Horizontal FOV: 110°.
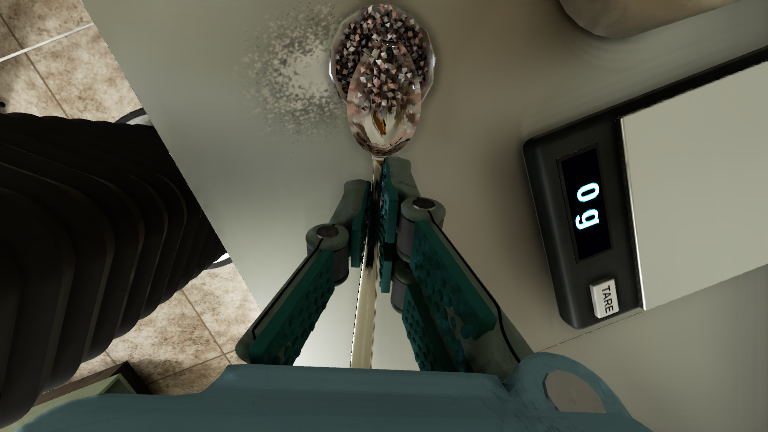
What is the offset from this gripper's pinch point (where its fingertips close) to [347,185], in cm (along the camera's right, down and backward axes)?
(-1.3, -1.3, -0.1)

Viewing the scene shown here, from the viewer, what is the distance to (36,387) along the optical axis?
31.6 cm

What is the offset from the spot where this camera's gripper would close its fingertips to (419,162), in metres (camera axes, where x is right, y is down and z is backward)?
(0.032, -0.039, -0.080)

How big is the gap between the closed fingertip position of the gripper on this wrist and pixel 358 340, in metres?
0.079

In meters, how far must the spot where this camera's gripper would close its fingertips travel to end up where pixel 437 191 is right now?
0.101

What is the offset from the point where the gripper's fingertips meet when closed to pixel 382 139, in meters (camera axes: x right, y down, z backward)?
(0.004, -0.041, -0.021)

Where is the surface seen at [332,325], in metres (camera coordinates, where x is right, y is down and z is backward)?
(-0.045, 0.096, -0.239)

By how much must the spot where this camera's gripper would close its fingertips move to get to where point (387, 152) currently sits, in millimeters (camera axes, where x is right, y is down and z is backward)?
(6, -32, -16)

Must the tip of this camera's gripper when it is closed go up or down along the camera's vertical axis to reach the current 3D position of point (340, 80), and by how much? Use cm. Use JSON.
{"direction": "up", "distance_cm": 8.3}

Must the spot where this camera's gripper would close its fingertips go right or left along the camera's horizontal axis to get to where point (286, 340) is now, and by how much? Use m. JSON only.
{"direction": "left", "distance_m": 0.019}

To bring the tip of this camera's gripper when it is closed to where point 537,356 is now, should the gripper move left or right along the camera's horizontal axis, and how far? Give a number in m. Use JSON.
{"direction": "right", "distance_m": 0.029}

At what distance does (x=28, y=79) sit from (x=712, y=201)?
1648 millimetres

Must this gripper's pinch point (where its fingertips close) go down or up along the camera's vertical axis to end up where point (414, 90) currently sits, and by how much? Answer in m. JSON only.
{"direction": "up", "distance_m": 0.066}

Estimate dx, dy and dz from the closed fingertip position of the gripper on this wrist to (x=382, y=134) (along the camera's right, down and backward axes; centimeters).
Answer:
(0.4, -4.4, -2.2)

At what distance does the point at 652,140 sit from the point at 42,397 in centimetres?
206.1

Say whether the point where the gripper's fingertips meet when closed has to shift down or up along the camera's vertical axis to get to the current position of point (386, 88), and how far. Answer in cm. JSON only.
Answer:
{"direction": "up", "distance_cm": 6.5}

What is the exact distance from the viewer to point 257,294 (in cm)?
22.5

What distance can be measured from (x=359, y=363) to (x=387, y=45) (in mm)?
177

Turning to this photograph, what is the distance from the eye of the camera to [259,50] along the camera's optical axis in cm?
18.2

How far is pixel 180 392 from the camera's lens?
1248 mm
